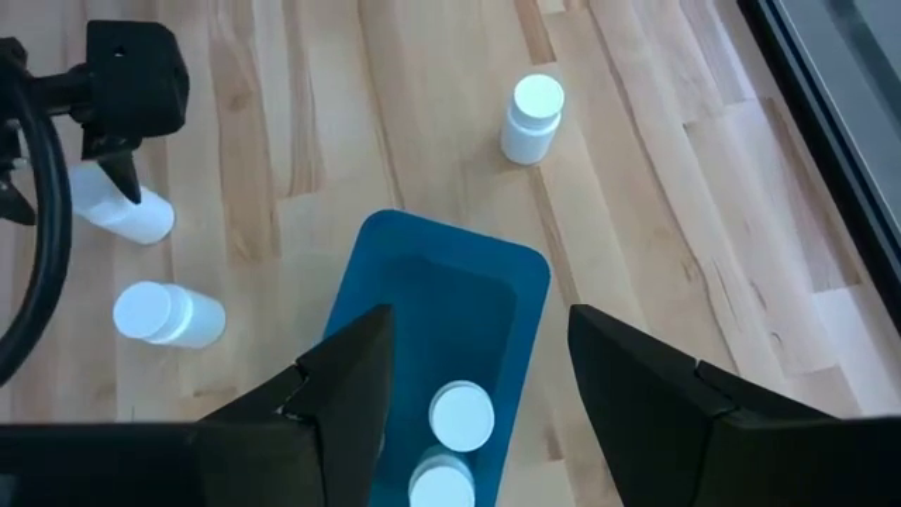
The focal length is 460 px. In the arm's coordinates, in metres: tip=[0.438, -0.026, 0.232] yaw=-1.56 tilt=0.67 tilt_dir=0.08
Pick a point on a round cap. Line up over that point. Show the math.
Round cap: at (461, 413)
Spot straight below the gripper: (481, 378)
Error right in the picture: about -0.012 m
Error up in the picture: about -0.023 m
Picture right, in the arm's axes = (cos(yaw), sin(yaw)) = (cos(-1.56), sin(-1.56)) = (0.011, -1.000)
Picture up, in the arm's axes = (-sin(yaw), cos(yaw)) = (1.000, 0.011)
Move = error right * picture right + error up * picture up = -0.012 * (0.011, -1.000) + (-0.023) * (1.000, 0.011) = (-0.023, 0.012) m
Goal = tip + move = (0.438, -0.026) + (-0.023, 0.012) = (0.415, -0.014) m
Distance to move = sqrt((-0.023)^2 + 0.012^2) = 0.026 m
Already lined up (within 0.02 m)? 0.026 >= 0.02, so no
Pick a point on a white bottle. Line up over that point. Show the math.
White bottle: at (539, 97)
Spot straight below the gripper: (481, 378)
Error right in the picture: about 0.045 m
Error up in the picture: about 0.188 m
Picture right, in the arm's axes = (cos(yaw), sin(yaw)) = (cos(-1.56), sin(-1.56)) = (0.011, -1.000)
Picture up, in the arm's axes = (-sin(yaw), cos(yaw)) = (1.000, 0.011)
Move = error right * picture right + error up * picture up = 0.045 * (0.011, -1.000) + 0.188 * (1.000, 0.011) = (0.188, -0.043) m
Goal = tip + move = (0.438, -0.026) + (0.188, -0.043) = (0.626, -0.069) m
Distance to move = sqrt(0.188^2 + (-0.043)^2) = 0.193 m
Already lined up (within 0.02 m)? 0.193 >= 0.02, so no
